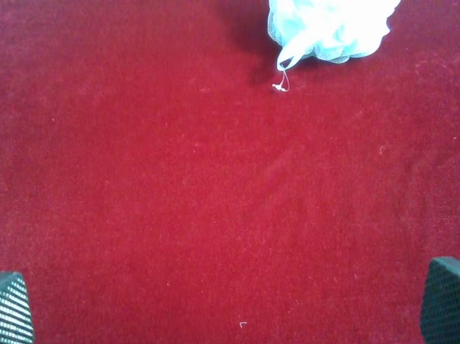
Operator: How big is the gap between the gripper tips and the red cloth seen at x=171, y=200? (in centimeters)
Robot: About 30.0cm
